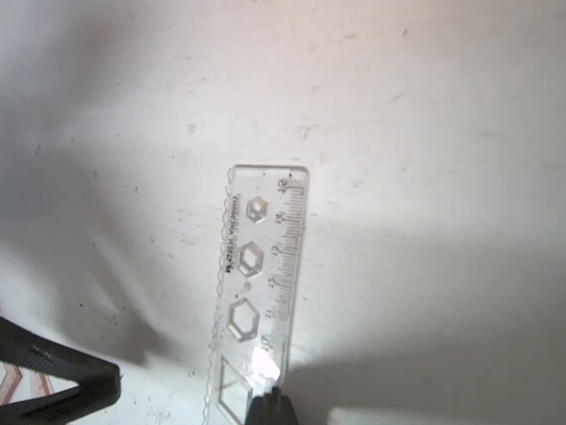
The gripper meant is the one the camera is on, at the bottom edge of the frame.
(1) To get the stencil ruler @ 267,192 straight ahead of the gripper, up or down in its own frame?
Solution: up
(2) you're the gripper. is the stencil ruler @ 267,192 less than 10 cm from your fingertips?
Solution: yes
